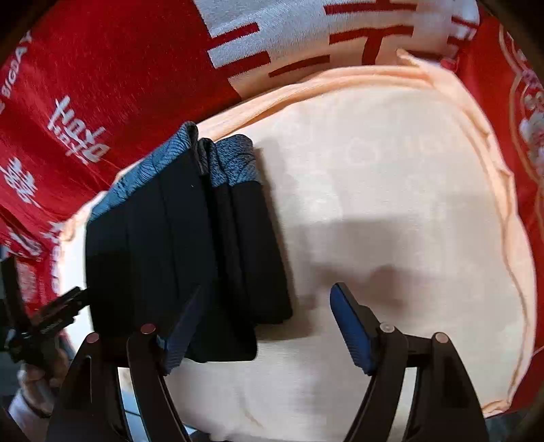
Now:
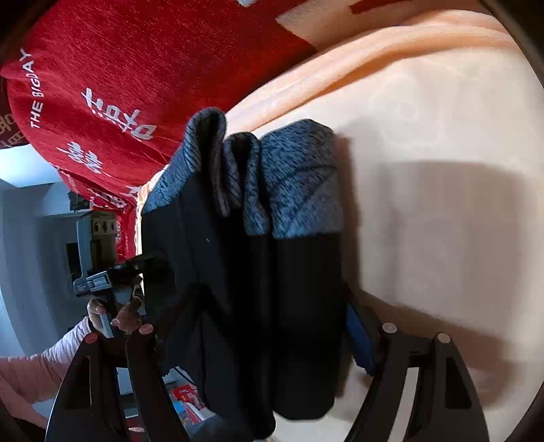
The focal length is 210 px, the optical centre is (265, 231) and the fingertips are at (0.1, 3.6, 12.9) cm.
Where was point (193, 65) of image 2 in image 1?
[164, 98]
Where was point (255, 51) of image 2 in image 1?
[205, 95]
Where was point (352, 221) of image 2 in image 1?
[267, 185]
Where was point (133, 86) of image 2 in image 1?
[111, 105]
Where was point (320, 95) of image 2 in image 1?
[242, 127]
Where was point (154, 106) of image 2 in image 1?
[120, 126]
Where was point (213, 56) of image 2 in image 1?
[179, 94]
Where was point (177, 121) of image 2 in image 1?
[128, 145]
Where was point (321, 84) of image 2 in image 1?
[244, 120]
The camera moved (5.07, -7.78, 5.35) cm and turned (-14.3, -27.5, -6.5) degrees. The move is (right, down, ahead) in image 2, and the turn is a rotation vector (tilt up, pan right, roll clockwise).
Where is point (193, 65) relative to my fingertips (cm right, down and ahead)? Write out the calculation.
Match in image 1: (164, 98)
Lens distortion: too large to triangulate
Estimated depth: about 13.1 cm
Right of the camera: about -6.3 cm
Down from the camera: about -14.5 cm
From the fingertips = (right, down, depth) - fingertips = (-6.3, -14.5, 13.1) - (0.1, 3.6, 12.9) = (-6.4, -18.1, 0.2) cm
If I closed now, would that point be between the fingertips? no
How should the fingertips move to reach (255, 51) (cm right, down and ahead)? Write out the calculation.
Match in image 1: (205, 95)
Lens distortion: too large to triangulate
Estimated depth: about 11.9 cm
Right of the camera: about -0.8 cm
Down from the camera: about -14.1 cm
From the fingertips = (right, down, depth) - fingertips = (-0.8, -14.1, 11.9) - (0.1, 3.6, 12.9) = (-0.9, -17.7, -1.0) cm
If I closed now, would that point be between the fingertips? no
